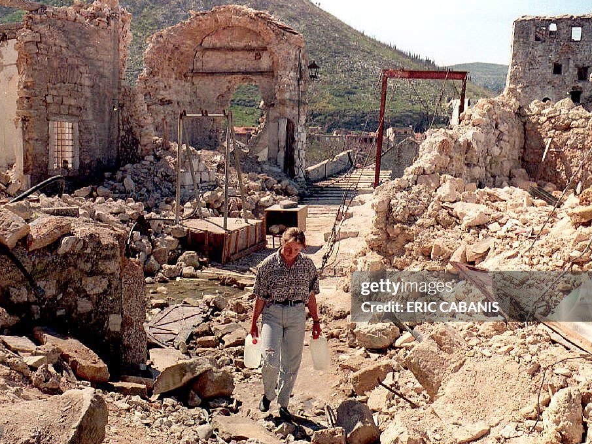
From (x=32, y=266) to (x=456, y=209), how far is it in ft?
16.6

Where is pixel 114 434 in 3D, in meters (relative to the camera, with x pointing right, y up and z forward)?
(-1.16, -1.36, 4.05)

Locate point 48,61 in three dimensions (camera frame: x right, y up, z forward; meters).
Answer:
(-5.35, 3.48, 13.71)

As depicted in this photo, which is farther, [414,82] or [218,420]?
[414,82]

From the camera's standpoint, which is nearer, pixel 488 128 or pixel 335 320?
pixel 335 320

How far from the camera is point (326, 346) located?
524 cm

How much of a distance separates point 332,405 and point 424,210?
3.54 m

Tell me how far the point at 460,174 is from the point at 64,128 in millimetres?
10003

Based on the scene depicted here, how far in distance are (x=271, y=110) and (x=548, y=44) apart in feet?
56.0

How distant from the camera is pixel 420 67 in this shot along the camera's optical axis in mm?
58106

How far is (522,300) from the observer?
5.69 metres

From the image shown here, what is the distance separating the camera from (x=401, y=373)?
5.48m

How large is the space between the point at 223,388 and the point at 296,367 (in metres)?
0.76

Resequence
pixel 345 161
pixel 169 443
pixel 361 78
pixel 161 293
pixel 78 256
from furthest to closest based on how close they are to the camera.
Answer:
pixel 361 78 > pixel 345 161 > pixel 161 293 > pixel 78 256 > pixel 169 443

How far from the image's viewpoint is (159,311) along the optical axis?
8.23 m

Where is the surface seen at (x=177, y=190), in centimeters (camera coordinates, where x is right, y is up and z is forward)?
(-223, 59, 1198)

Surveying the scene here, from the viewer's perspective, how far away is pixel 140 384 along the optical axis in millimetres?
5076

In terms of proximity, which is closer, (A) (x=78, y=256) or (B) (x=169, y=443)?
(B) (x=169, y=443)

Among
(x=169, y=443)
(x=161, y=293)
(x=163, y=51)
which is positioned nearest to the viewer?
(x=169, y=443)

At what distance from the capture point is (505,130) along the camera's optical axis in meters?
10.0

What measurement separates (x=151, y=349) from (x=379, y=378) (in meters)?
2.45

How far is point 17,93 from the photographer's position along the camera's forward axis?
45.0 ft

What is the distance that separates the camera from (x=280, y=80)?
2023 centimetres
